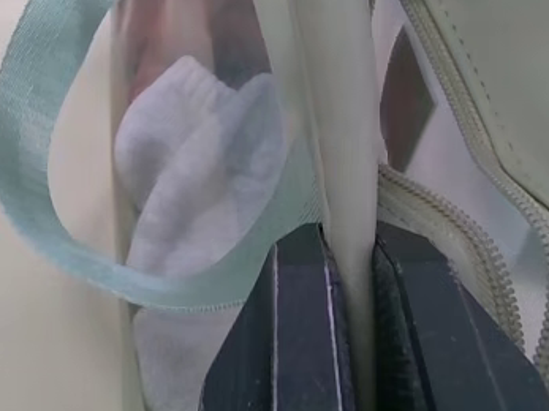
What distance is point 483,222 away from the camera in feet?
0.332

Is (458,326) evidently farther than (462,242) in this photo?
No

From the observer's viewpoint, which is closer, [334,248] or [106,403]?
[334,248]

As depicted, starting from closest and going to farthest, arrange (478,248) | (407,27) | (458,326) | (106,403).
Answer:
(458,326) < (478,248) < (407,27) < (106,403)

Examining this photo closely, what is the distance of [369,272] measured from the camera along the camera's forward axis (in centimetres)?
8.1

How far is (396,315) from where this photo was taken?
0.227 ft

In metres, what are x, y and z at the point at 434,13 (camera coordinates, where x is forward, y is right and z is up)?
(0.123, 0.032, 0.038)

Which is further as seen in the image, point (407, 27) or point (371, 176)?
point (407, 27)

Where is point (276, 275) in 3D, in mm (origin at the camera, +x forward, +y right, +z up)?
(73, 0, -8)

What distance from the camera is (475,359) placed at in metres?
0.063

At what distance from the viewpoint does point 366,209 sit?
85 millimetres

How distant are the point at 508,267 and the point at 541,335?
11 millimetres

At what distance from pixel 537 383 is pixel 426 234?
0.114 feet

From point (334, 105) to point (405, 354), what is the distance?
0.041 m

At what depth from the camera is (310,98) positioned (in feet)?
0.307

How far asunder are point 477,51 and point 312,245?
6.3 centimetres

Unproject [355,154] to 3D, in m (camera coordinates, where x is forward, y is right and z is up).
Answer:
(0.089, 0.011, 0.007)

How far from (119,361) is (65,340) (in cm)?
1.8

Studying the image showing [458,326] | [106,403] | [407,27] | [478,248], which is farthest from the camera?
[106,403]

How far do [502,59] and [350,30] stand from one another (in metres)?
0.040

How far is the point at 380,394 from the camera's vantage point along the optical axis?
73 mm

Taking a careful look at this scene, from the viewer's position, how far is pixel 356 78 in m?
0.093

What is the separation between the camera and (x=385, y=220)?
0.311ft
